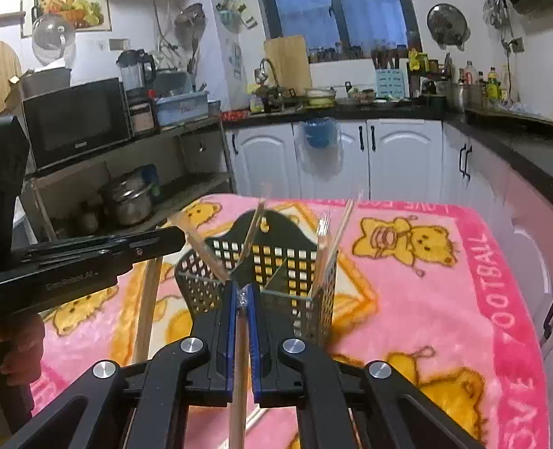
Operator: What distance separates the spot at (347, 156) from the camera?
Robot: The picture puts the spot at (347, 156) at a depth of 56.8 inches.
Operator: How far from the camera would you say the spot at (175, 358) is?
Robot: The camera's distance to the spot at (175, 358) comes out to 2.8 inches.
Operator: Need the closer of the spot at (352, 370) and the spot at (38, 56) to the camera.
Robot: In the comparison between the spot at (352, 370) and the spot at (38, 56), the closer to the camera is the spot at (352, 370).
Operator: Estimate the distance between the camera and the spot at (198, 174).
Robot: Measured from the camera, the spot at (198, 174) is 70.6 inches away.
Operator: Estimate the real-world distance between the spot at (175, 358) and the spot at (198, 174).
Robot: The spot at (175, 358) and the spot at (198, 174) are 72.0 inches apart.
